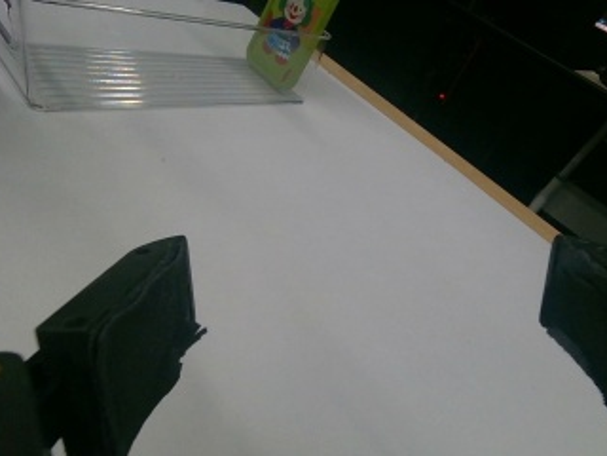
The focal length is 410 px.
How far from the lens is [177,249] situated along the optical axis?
8.5 cm

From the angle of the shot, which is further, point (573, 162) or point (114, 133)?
point (573, 162)

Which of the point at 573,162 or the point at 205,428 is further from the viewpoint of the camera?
the point at 573,162

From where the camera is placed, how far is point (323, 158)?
14.60 inches

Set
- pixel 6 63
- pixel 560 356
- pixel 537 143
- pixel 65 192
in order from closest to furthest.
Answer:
pixel 65 192
pixel 560 356
pixel 6 63
pixel 537 143

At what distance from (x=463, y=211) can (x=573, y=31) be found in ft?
4.263

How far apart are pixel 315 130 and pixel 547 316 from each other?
34.4 cm

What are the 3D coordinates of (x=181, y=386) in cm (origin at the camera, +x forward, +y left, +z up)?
(18.2, 5.3, -6.9)

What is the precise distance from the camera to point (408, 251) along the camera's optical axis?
31.3 centimetres

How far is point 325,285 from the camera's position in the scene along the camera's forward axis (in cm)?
25.5

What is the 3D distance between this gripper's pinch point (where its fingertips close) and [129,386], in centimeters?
6.5

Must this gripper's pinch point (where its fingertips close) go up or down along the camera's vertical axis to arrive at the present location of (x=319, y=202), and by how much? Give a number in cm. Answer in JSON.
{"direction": "up", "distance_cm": 2.6}

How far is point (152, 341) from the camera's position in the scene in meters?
0.073

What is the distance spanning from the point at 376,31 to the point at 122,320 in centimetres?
160.1

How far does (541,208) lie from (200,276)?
1.649m

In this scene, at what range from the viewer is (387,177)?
38.8 centimetres

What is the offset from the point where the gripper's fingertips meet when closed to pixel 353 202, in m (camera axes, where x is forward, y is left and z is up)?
(0.225, -0.025, 0.027)

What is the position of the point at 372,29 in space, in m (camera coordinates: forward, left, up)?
(1.467, -0.252, 0.715)

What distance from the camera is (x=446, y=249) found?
332mm

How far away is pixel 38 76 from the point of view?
1.019 ft

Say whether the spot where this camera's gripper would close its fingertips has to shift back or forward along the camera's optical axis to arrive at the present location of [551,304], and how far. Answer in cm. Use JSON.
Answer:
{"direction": "back", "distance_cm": 2.6}

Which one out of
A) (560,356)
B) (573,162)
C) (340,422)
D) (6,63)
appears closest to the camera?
(340,422)

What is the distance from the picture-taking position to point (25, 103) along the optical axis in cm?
28.5

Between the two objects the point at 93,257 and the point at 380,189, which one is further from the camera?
the point at 380,189

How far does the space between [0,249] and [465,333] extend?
26.4 centimetres

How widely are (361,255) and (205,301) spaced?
11.7 centimetres

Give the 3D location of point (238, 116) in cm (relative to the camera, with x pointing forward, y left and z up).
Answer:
(37.2, 5.7, 9.9)
